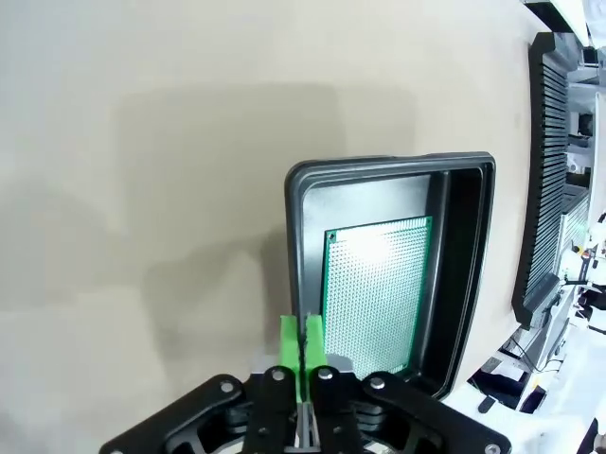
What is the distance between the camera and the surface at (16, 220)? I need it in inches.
approx. 4.8 inches
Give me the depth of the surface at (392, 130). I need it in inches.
approx. 9.7 inches
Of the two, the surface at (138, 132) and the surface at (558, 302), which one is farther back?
the surface at (558, 302)
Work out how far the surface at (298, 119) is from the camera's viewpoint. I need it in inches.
approx. 7.8 inches
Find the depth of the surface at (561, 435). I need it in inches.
approx. 17.8 inches
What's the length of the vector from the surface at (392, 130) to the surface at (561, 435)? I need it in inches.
approx. 27.6 inches
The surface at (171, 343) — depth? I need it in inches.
approx. 7.3 inches
